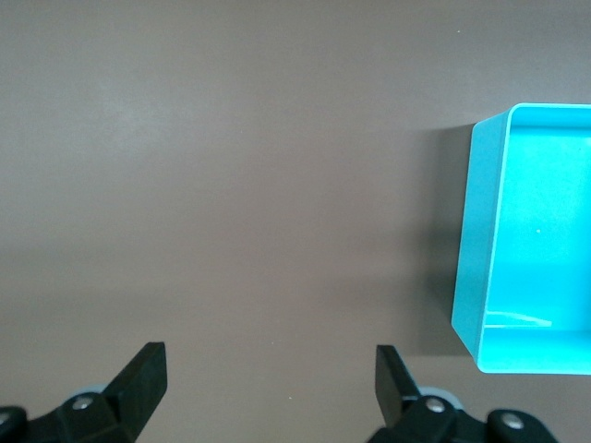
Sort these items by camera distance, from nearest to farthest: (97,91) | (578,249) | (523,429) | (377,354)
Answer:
(523,429), (377,354), (97,91), (578,249)

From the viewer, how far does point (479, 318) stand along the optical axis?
1.453ft

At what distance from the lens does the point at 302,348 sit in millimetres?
540

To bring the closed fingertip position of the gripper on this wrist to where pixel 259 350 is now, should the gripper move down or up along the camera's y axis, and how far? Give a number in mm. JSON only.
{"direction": "down", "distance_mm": 133}

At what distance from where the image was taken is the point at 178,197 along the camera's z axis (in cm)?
50.1

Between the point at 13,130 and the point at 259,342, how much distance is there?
0.456 metres

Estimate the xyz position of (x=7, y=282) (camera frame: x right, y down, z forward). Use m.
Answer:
(-0.427, 0.088, 0.521)

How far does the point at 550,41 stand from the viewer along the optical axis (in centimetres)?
46.9

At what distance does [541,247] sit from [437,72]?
0.292m

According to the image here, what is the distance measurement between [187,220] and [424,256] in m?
0.343

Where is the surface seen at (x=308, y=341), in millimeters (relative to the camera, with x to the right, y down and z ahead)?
(17, 178, 538)

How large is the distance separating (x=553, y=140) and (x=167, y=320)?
607mm

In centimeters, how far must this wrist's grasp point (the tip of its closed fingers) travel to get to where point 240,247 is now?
35.7

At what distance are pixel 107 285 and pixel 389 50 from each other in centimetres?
51.6

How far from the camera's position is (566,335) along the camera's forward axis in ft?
1.691

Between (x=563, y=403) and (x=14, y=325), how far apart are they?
33.60 inches

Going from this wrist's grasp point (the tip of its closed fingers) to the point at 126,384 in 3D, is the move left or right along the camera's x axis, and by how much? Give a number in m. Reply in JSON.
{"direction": "left", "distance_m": 0.046}

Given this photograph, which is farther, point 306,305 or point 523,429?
point 306,305

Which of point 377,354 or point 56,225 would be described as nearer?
point 377,354

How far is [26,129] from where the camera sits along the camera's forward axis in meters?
0.485

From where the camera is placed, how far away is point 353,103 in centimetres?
48.1

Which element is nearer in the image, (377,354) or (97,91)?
(377,354)

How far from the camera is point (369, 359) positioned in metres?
0.543

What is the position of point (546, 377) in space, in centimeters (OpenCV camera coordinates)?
(38.5, 24.1, 54.9)

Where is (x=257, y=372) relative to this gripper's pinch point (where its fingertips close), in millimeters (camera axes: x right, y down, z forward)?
(-51, 169, 382)

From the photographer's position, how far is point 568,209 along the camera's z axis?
50.3 centimetres

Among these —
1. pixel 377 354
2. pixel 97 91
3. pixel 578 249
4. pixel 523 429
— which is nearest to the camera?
pixel 523 429
